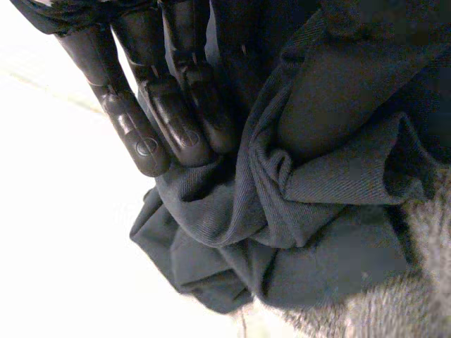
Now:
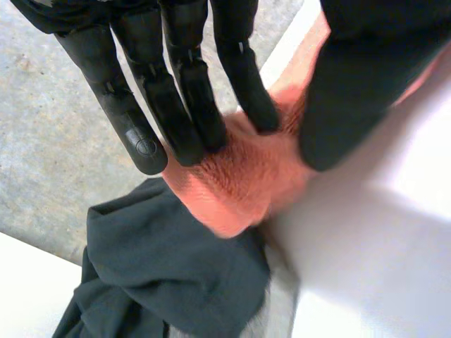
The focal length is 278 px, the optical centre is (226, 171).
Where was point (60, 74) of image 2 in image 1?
out of view
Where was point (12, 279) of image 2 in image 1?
[75, 151]
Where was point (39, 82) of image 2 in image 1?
out of view
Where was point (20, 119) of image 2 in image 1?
out of view
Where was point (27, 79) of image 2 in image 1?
out of view
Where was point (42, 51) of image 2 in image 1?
out of view
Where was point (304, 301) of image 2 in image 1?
out of view
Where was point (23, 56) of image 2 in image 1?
out of view
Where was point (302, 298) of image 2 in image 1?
out of view
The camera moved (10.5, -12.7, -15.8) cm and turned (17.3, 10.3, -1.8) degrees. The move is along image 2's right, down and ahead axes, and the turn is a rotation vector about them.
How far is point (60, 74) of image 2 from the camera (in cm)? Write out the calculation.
Match in image 1: out of view, so can't triangulate
Depth by eye ≈ 55.9 cm
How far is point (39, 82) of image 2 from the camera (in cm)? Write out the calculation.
Match in image 1: out of view, so can't triangulate
Depth by eye ≈ 55.0 cm
